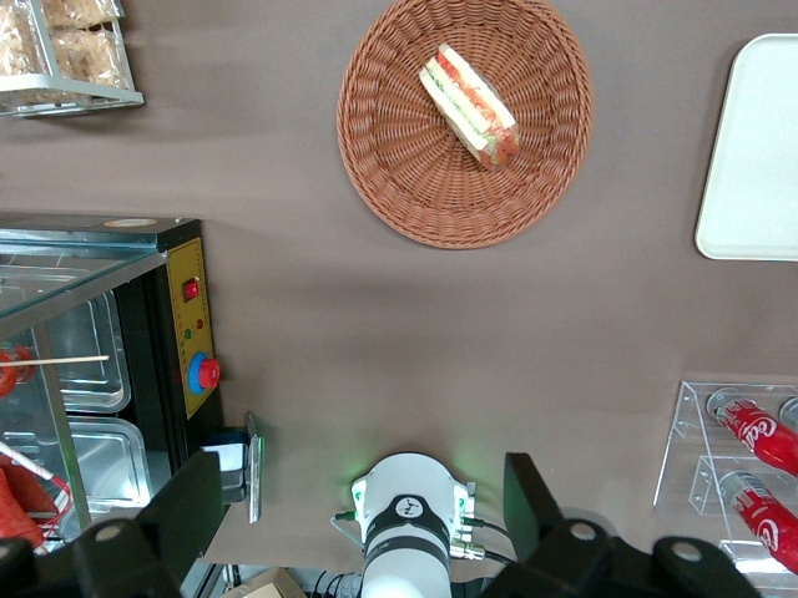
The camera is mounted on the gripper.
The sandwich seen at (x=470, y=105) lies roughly 44cm from the fingertips.
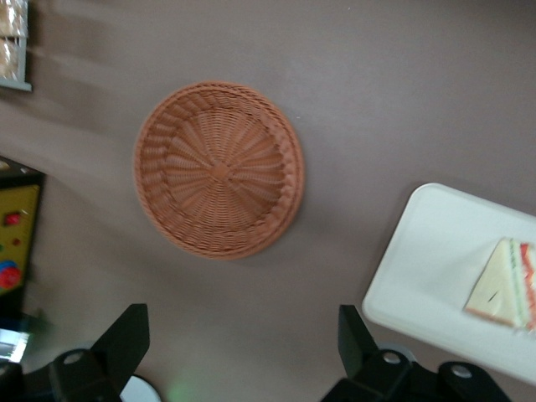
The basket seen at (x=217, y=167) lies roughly 44cm from the fingertips.
